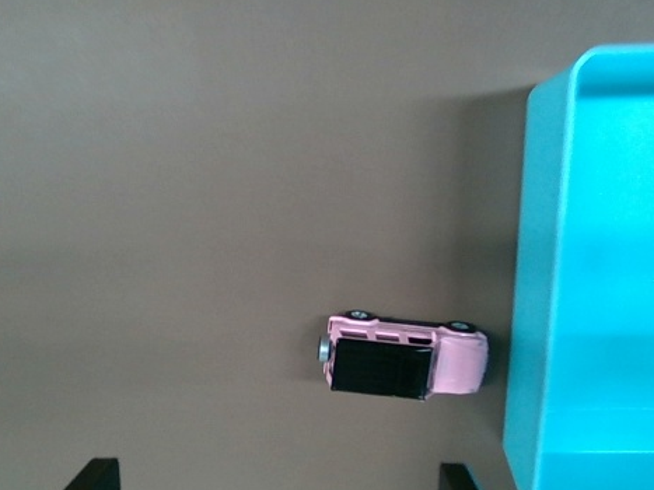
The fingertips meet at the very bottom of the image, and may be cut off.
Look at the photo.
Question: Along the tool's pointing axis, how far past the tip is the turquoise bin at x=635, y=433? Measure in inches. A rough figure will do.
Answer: 11

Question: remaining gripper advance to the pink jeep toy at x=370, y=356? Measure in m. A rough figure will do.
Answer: 0.24

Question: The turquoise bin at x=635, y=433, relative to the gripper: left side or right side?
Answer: right

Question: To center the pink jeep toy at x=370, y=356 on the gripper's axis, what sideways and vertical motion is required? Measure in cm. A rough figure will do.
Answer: right by 5, then down by 3

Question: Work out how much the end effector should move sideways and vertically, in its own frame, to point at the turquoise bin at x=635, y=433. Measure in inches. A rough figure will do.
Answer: right by 11, then down by 4

